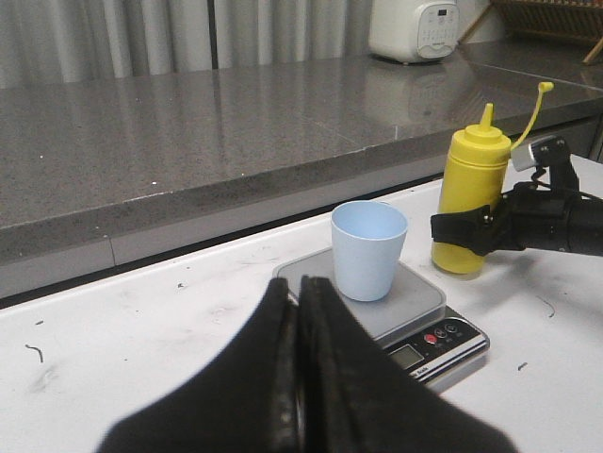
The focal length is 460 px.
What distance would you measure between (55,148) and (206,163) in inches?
9.08

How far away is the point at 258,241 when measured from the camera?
64.2cm

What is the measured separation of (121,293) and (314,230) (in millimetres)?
271

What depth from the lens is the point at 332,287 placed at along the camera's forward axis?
0.381 ft

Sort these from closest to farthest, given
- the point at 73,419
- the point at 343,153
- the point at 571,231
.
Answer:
the point at 73,419
the point at 571,231
the point at 343,153

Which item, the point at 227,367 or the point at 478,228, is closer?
the point at 227,367

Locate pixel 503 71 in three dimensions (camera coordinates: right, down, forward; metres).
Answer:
(0.525, -0.350, 1.214)

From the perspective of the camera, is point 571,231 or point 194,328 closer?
point 571,231

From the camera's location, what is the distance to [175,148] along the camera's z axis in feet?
2.254

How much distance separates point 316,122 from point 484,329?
17.78 inches

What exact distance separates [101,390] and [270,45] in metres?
1.025

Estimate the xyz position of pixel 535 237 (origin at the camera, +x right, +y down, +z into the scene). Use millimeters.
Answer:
(237, 32, 474)

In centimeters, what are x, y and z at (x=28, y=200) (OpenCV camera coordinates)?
(-31.2, -0.6, 53.2)

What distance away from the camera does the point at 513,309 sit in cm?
52.4

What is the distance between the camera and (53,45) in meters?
1.003

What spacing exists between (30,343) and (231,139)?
391 millimetres

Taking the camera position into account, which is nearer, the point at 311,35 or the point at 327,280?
the point at 327,280

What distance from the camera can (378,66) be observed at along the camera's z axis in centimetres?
125.0

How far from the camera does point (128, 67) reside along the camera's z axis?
1.093m

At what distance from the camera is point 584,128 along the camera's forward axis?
1030 millimetres

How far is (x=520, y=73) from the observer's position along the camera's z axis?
3.913ft

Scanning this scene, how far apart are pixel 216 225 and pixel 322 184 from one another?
17.0 centimetres

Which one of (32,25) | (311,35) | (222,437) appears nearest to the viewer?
(222,437)
